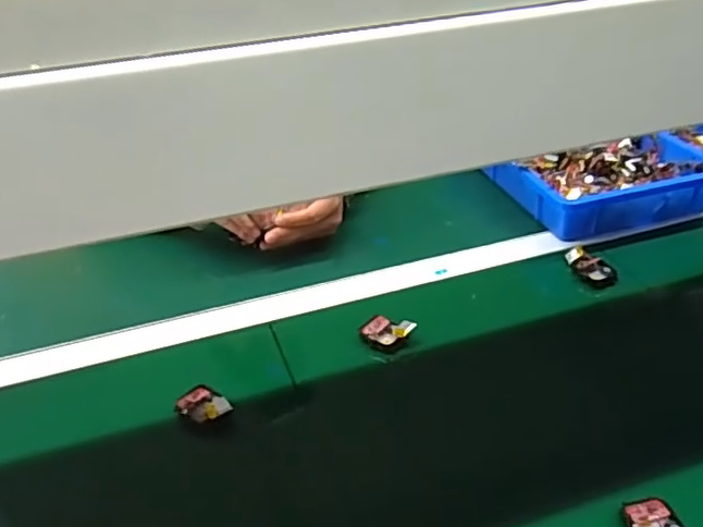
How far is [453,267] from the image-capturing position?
74.9cm

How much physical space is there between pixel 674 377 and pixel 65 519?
4.502ft

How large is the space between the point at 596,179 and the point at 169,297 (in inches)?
23.07

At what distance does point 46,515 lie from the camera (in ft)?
2.67

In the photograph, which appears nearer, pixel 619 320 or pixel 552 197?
pixel 552 197

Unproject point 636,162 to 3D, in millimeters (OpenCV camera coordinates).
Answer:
(395, -140, 885)

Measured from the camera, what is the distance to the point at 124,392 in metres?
0.77

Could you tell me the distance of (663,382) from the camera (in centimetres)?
155.8

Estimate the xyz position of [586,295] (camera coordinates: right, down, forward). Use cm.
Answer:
(26.0, 3.6, 70.6)

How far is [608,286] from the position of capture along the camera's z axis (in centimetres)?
71.5

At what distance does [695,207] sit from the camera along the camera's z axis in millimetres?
818

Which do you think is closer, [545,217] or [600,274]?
[600,274]

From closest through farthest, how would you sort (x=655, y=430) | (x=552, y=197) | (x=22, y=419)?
(x=22, y=419) → (x=552, y=197) → (x=655, y=430)

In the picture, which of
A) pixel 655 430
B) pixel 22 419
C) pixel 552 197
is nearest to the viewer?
pixel 22 419

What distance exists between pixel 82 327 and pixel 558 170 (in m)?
0.63

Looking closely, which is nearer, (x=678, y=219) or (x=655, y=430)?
(x=678, y=219)

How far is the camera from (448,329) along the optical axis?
66.3 centimetres

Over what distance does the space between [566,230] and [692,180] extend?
0.590 feet

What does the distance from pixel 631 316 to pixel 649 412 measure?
232 millimetres

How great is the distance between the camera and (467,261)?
75.3 cm

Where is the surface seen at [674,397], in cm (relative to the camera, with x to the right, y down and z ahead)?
(78.5, 32.7, 155.2)

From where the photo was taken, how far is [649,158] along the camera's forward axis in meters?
0.88

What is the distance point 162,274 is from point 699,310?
1322mm
